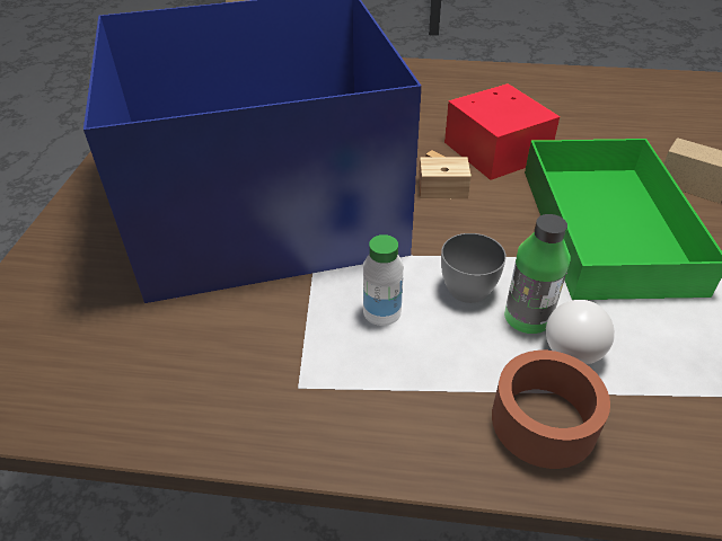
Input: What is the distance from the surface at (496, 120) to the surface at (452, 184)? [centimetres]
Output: 12.1 centimeters
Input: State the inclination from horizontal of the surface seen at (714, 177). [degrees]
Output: 90 degrees
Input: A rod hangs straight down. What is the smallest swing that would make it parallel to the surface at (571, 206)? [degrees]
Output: 90 degrees
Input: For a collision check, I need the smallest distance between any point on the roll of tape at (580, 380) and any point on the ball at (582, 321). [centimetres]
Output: 1.5 centimeters
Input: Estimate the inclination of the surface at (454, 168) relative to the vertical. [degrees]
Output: 89 degrees
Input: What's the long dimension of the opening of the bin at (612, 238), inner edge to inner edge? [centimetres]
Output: 25.3 centimeters
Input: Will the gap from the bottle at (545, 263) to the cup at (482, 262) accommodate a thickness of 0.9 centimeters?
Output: yes
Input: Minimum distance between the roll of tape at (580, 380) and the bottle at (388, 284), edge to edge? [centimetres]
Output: 14.0 centimeters
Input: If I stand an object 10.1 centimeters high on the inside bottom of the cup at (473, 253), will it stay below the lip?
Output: no
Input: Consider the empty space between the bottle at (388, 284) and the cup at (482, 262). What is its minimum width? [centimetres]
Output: 5.1 centimeters
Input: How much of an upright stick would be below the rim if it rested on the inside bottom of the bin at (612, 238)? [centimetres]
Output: 5.1 centimeters
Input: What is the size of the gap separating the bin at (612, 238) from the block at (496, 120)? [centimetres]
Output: 1.0 centimeters
